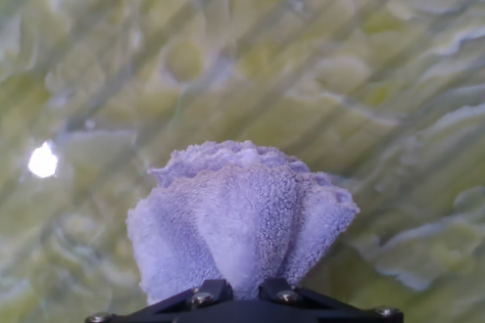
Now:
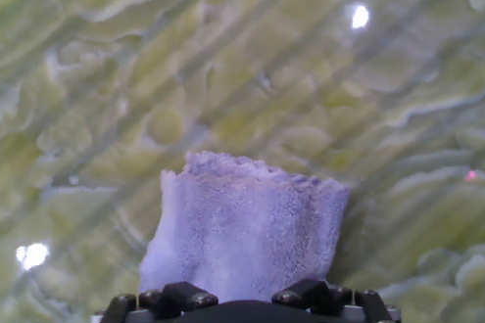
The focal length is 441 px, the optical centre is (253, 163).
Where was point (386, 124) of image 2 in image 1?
[434, 51]
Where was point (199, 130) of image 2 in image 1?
[222, 64]
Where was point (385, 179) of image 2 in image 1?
[428, 114]
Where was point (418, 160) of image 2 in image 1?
[466, 92]
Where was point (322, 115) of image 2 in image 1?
[362, 43]
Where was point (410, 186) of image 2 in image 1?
[454, 121]
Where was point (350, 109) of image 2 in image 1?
[393, 35]
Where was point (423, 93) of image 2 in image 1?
[478, 15]
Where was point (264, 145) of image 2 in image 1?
[294, 80]
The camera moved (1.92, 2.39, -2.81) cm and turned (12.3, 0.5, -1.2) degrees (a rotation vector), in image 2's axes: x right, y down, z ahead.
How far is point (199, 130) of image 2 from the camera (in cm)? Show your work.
Match in image 1: (222, 64)
Lens distortion: small
With the camera's turn undone = (222, 64) rotated by (-12.3, -0.5, 1.2) degrees = (220, 160)
Parallax in y = 160 − 130 = 30 px
Pixels from centre = 160 − 163 = -3 px
Depth = (focal length × move down − pixels from centre × move ahead) / parallax = (441 × 2.39 − (-3) × (-2.81)) / 30 = (1053.99 − 8.43) / 30 = 1045.56 / 30 = 34.9 cm
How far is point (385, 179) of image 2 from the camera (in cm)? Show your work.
Match in image 1: (428, 114)
Lens distortion: small
With the camera's turn undone = (428, 114) rotated by (-12.3, -0.5, 1.2) degrees = (424, 213)
Parallax in x = 424 − 385 = 39 px
Pixels from centre = 424 − 253 = 171 px
Depth = (focal length × move right − pixels from centre × move ahead) / parallax = (441 × 1.92 − 171 × (-2.81)) / 39 = (846.72 − (-480.51)) / 39 = 1327.23 / 39 = 34.0 cm
